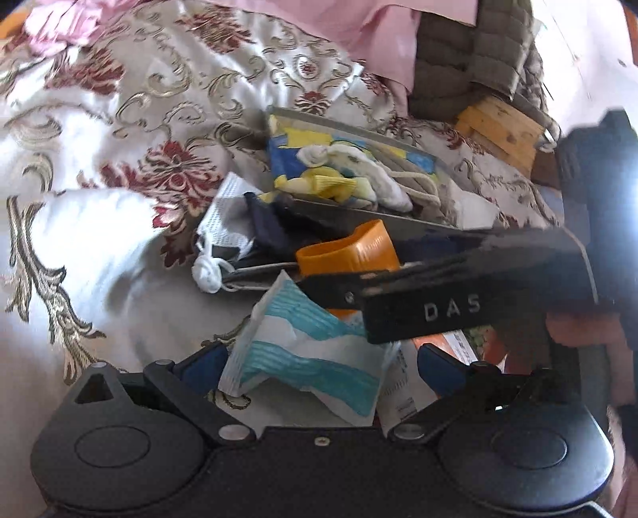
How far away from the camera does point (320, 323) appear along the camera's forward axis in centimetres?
14.2

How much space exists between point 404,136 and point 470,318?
64.0 cm

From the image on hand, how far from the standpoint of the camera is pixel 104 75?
0.806 feet

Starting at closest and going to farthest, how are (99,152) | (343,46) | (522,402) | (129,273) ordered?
1. (522,402)
2. (129,273)
3. (99,152)
4. (343,46)

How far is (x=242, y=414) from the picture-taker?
126 millimetres

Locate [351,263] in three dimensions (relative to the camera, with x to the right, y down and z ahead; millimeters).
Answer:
(16, -6, 165)

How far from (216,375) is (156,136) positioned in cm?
26.4

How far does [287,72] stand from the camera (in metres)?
0.44

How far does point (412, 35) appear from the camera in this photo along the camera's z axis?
1.864ft

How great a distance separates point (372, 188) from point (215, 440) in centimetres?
25.3

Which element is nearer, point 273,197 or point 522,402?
point 522,402

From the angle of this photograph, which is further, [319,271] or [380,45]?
[380,45]

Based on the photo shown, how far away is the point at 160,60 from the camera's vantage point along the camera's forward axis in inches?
11.57

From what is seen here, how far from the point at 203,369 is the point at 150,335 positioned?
0.04 metres

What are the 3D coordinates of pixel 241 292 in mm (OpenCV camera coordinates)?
(-48, 11, 173)

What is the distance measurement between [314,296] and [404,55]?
75.0 centimetres

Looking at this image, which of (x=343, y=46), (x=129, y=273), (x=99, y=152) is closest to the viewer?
(x=129, y=273)

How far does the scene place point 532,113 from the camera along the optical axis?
62.7 centimetres

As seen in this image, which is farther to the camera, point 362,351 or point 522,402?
point 362,351

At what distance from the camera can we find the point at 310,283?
0.16 m

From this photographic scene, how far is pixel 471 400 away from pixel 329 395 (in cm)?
7.9

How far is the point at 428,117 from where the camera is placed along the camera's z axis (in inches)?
27.62

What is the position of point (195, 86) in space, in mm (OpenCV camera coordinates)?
(-175, -260, 325)
